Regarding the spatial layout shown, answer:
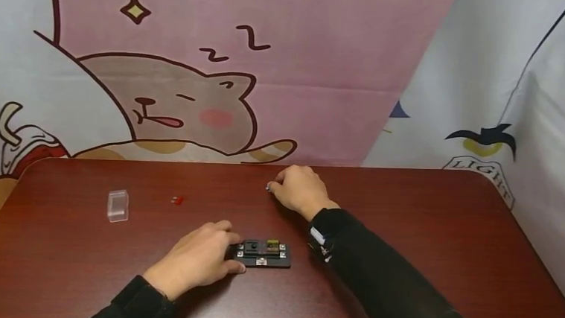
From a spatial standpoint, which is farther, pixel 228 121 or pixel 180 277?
pixel 228 121

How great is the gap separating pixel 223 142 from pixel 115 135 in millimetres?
218

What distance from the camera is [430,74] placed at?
583 millimetres

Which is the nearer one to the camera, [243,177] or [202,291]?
[202,291]

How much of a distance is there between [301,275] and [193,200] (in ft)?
0.851

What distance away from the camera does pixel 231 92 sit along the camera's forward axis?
0.579m

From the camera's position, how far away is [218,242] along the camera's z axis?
509 millimetres

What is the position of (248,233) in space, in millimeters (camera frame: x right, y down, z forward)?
(-63, 150, 629)

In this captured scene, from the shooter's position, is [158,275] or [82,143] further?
[82,143]

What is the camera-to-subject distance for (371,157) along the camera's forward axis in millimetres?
765

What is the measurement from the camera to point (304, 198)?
575mm

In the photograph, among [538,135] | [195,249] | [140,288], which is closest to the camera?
[140,288]

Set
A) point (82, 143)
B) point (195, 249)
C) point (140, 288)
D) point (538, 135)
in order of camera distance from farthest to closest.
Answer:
point (82, 143), point (538, 135), point (195, 249), point (140, 288)

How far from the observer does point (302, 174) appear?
2.039 feet

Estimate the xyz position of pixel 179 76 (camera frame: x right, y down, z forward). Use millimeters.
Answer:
(-172, -152, 557)

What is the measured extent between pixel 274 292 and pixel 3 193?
21.90 inches

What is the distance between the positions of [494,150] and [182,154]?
0.645 metres

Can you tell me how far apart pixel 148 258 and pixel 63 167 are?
330 mm

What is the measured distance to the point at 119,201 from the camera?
641 mm

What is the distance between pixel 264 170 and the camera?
2.472 ft

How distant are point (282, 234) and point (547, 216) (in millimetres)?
437

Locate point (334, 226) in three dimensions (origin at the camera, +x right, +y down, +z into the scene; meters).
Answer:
(0.076, 0.112, 0.527)

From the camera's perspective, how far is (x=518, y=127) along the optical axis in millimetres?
693
